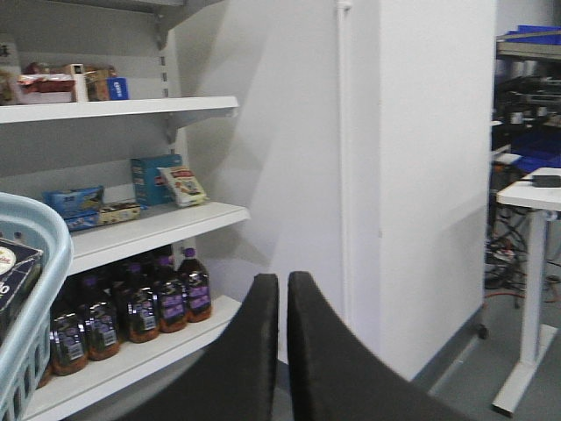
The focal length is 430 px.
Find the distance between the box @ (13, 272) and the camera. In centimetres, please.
26 centimetres

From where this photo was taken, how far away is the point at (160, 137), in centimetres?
153 centimetres

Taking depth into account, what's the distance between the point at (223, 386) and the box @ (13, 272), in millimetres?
239 millimetres

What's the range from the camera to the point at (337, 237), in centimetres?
132 centimetres

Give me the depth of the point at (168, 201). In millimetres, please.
1478 millimetres

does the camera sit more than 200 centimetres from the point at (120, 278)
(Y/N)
N

